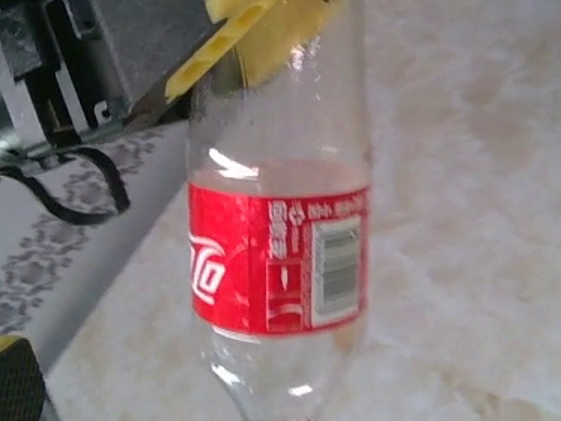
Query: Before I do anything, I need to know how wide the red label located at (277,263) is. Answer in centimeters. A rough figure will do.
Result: 6 centimeters
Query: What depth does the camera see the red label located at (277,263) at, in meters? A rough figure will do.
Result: 0.19 meters
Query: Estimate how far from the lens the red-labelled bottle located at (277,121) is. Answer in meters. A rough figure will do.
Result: 0.19 meters
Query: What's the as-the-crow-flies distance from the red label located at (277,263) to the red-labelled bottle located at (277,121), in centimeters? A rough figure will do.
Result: 4 centimeters
